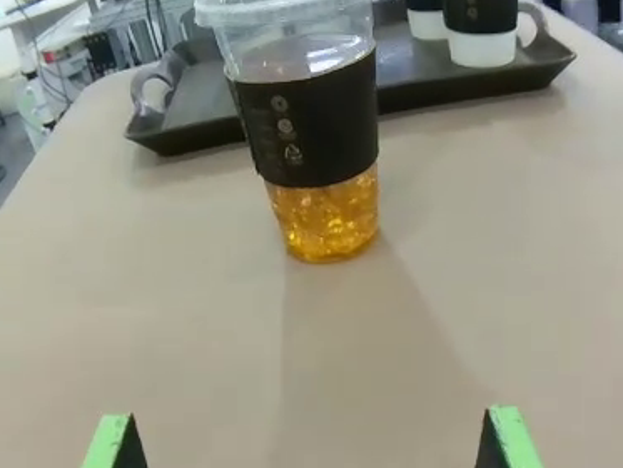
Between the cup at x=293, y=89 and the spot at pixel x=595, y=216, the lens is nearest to the cup at x=293, y=89.
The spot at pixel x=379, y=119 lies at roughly 19 inches from the camera.
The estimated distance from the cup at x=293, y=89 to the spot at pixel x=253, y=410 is 6 inches.
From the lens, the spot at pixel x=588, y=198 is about 13 inches away.
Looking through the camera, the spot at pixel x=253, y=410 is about 10 inches away.
